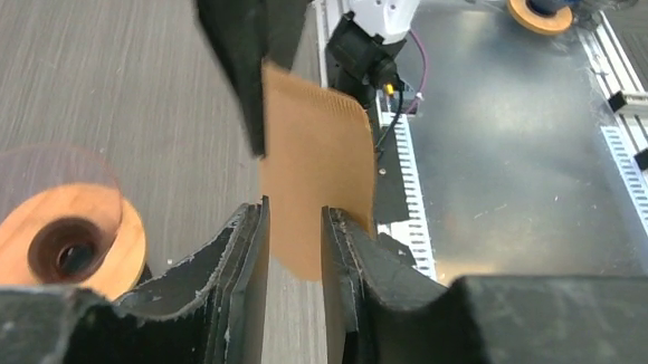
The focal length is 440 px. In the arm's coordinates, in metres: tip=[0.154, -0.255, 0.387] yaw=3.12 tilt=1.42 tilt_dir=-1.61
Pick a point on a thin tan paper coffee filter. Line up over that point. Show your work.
Thin tan paper coffee filter: at (317, 164)
Going straight down, the gripper lands at: (250, 355)
Error right in the picture ~ 0.008 m
Error up in the picture ~ 0.015 m
Picture right, in the arm's axes = (cos(yaw), sin(yaw)) = (cos(3.12), sin(3.12)) = (-1.000, 0.022)
Picture up, in the arm's axes = (-sin(yaw), cos(yaw)) = (-0.022, -1.000)
Move = error right * picture right + error up * picture up = 0.008 * (-1.000, 0.022) + 0.015 * (-0.022, -1.000) = (-0.008, -0.015) m
Goal = tip + move = (0.154, -0.255) + (-0.008, -0.015) = (0.146, -0.270) m
Distance to move = sqrt((-0.008)**2 + (-0.015)**2) = 0.017 m
Already lined up (within 0.02 m)? 0.017 < 0.02, so yes
